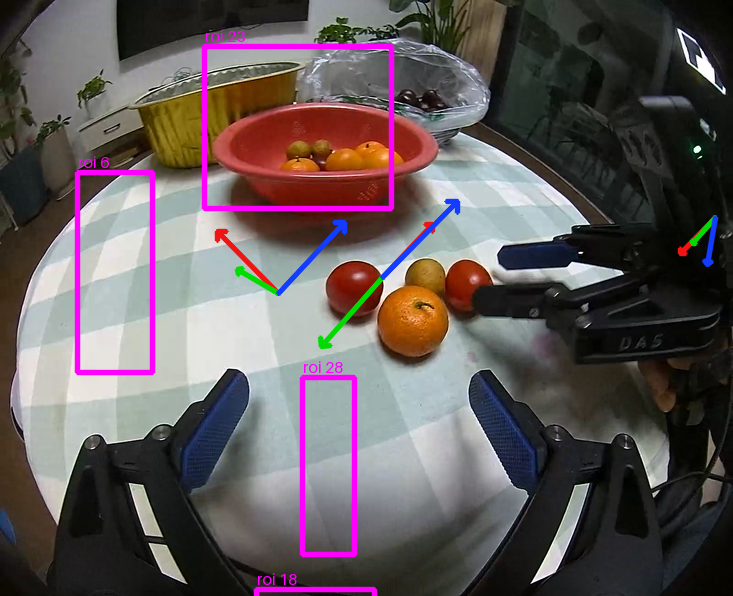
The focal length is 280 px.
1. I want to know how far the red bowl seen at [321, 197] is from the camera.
It's about 7.5 in away.
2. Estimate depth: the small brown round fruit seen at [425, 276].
I'd estimate 6.6 in.
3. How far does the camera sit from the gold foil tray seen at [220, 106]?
Estimated at 8.6 in.
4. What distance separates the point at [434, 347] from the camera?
5.7 in from the camera.
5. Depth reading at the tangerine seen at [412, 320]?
Roughly 5.4 in from the viewpoint.
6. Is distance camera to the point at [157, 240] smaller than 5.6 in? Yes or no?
no
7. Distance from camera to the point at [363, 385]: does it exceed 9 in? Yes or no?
no
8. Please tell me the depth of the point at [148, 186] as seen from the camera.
The depth is 9.9 in.
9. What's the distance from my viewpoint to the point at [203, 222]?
Roughly 8.4 in from the viewpoint.
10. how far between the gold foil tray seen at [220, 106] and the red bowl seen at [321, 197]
Best guess: 6.8 in.
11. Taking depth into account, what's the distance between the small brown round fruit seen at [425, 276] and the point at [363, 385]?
Somewhere around 2.9 in.
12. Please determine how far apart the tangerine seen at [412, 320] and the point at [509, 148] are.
Around 96.9 in, point to point.
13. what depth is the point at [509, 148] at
About 74.0 in from the camera.
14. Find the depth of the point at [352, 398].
Its depth is about 5.4 in.
